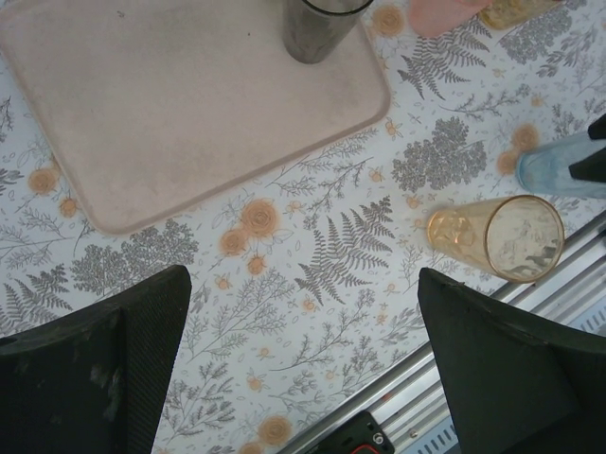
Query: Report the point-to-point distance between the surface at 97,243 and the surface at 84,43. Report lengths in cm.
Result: 22.3
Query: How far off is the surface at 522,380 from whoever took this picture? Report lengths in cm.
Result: 7.7
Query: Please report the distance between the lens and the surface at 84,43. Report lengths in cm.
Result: 40.5
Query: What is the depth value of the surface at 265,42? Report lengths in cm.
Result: 43.2
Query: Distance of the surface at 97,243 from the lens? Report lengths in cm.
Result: 42.0
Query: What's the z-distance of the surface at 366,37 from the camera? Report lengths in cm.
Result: 44.9
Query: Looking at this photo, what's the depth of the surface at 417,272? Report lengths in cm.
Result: 47.7
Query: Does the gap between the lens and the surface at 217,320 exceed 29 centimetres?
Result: yes
